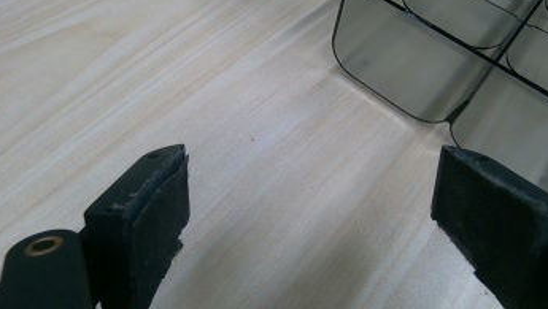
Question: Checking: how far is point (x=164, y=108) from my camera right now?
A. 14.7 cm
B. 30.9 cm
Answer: A

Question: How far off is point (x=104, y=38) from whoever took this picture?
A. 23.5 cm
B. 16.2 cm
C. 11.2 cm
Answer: B

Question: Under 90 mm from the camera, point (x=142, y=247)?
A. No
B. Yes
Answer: B

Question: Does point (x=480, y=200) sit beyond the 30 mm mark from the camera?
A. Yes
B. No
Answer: A

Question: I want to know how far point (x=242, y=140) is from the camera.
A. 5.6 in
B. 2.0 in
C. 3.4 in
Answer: A

